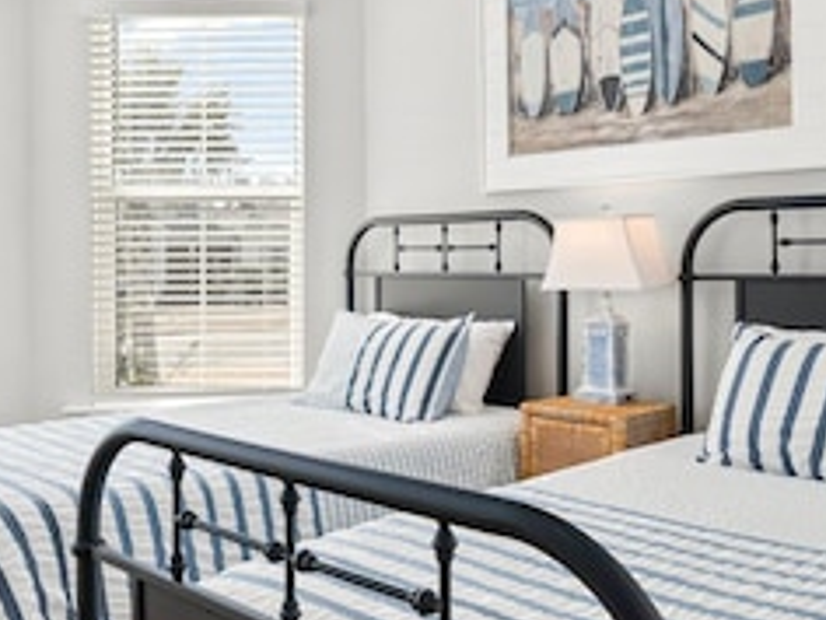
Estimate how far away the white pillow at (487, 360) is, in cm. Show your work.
Edge pixels: (495, 319), (458, 413)
Actual size: about 34.6 cm
Apparent size = sqrt((495 - 458)^2 + (413 - 319)^2) = 101 px
Focal length: about 1060 px
Distance = focal length * actual size / apparent size = 1060 * 34.6 / 101 = 363.1 cm
